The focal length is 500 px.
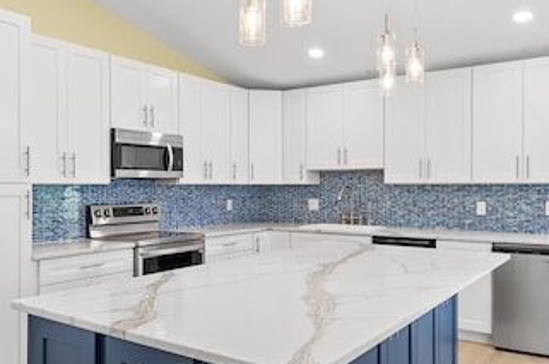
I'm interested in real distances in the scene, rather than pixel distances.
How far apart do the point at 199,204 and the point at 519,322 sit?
3.14m

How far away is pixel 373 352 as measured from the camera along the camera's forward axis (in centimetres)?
212

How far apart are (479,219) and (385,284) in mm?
2866

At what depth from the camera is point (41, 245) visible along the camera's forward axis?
146 inches

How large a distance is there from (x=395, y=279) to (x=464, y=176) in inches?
98.4

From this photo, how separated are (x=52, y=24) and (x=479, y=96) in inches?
140

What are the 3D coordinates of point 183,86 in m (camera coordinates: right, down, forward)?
(-0.83, -0.88, 4.68)

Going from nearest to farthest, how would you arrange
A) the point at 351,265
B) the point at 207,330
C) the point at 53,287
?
the point at 207,330
the point at 351,265
the point at 53,287

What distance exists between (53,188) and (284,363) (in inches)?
128

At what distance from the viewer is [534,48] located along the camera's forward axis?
4.16m

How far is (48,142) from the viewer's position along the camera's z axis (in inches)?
141

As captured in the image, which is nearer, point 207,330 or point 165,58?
point 207,330

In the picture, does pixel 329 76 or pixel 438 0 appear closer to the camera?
pixel 438 0

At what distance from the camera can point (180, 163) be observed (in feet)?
14.9

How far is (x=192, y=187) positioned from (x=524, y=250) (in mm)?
3109

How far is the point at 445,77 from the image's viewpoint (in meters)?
4.50

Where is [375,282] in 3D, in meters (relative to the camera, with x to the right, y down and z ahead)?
(0.44, 0.43, 2.15)

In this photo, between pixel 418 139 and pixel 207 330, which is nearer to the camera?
pixel 207 330

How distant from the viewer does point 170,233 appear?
4409 mm

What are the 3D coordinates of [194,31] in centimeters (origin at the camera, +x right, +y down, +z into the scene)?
(-72, -136, 459)

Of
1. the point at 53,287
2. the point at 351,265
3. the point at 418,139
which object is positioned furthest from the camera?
the point at 418,139

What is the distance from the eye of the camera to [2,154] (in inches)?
119

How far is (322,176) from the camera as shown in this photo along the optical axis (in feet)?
18.3
